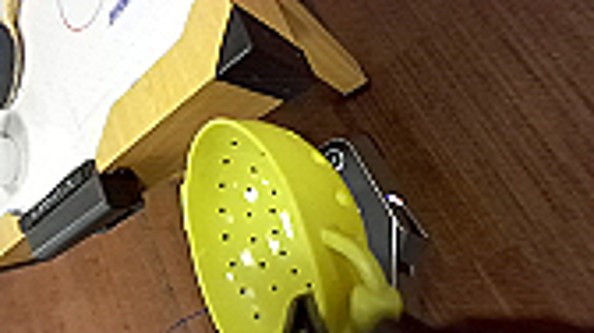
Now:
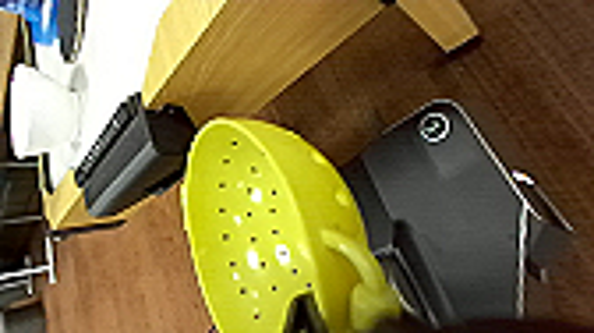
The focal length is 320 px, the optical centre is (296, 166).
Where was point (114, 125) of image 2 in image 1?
[67, 184]
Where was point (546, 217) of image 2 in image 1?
[407, 229]
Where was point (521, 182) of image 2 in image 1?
[393, 203]
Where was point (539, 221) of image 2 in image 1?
[402, 232]
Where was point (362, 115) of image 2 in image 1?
hidden
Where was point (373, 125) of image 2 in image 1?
hidden
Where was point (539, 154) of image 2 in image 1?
[411, 175]
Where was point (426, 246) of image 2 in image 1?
hidden
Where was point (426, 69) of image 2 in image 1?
[330, 104]
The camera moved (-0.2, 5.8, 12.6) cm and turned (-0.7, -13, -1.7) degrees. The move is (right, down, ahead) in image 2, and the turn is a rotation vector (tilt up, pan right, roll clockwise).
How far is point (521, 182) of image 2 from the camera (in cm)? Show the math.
Match in image 1: (393, 203)
Lens distortion: small
Corrected for the turn = (393, 203) rotated by (0.7, 13, 1.7) degrees = (478, 207)
Shift in x = 478 - 521 = -43 px
Pixels from centre = 478 - 296 = 182 px
Depth = (focal length * move right - pixels from centre * move ahead) / shift = (320 * (-0.2) - 182 * 12.6) / (-43) = (-64 - 2293.2) / (-43) = -2357.2 / (-43) = 54.8 cm
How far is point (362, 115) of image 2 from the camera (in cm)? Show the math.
Match in image 1: hidden, so can't triangulate
Estimated depth: about 102.7 cm
